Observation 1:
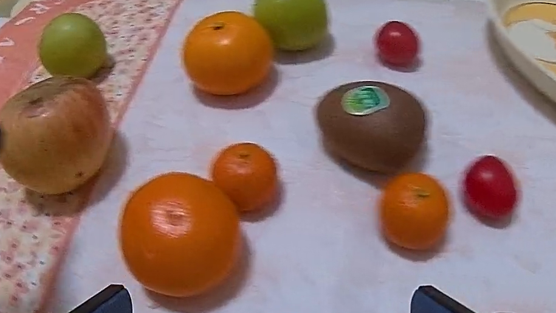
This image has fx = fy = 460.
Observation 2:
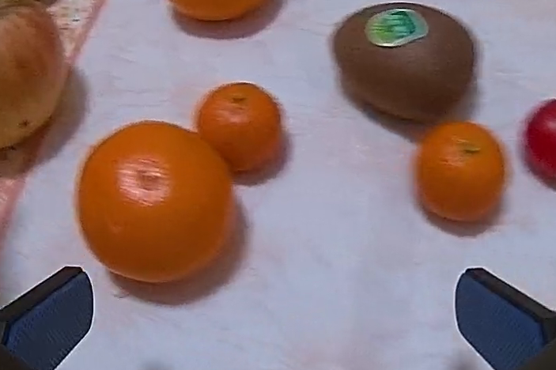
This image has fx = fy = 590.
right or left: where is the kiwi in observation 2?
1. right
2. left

1

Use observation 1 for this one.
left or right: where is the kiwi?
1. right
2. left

1

